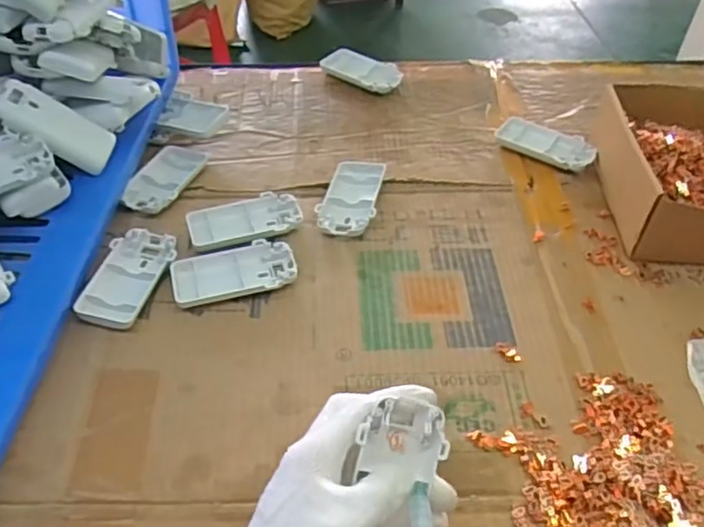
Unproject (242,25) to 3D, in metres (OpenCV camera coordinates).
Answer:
(-0.344, -0.746, 2.001)

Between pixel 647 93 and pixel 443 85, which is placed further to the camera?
pixel 443 85

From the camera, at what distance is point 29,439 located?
0.40 m

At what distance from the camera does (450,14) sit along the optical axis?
220.7 cm

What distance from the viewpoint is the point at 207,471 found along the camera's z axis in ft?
1.31

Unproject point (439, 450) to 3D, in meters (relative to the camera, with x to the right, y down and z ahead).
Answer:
(0.049, 0.105, 0.358)

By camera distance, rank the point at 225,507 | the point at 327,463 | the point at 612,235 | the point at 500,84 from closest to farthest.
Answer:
the point at 327,463
the point at 225,507
the point at 612,235
the point at 500,84

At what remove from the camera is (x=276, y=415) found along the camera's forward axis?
0.43 m

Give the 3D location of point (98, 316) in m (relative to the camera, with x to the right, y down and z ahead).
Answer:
(-0.183, 0.039, 0.461)

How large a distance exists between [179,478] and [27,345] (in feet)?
0.44

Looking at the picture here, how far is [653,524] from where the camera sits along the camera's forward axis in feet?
1.25

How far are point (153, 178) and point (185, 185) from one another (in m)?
0.03

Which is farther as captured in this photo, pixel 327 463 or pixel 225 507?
pixel 225 507

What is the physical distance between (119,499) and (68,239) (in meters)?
0.20

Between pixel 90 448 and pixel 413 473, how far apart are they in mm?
208

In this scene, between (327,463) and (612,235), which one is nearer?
(327,463)

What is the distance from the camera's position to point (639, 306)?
498 millimetres

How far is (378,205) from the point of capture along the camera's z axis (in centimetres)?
56.8

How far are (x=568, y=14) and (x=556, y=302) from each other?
201.1 centimetres

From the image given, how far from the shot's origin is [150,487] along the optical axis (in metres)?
0.39

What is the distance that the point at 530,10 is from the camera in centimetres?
221.2

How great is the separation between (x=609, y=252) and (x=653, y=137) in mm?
116

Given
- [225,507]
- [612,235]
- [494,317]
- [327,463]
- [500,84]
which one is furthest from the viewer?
[500,84]
